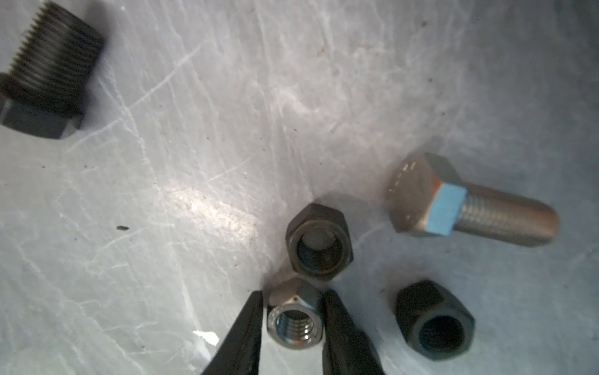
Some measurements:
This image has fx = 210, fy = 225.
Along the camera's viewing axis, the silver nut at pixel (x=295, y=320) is 0.093 m out.
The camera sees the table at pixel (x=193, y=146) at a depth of 0.087 m.
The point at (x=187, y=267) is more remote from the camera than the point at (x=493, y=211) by 0.035 m.
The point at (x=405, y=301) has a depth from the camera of 0.088 m.
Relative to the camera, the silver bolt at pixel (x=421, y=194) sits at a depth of 0.063 m.
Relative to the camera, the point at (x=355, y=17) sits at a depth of 0.072 m.
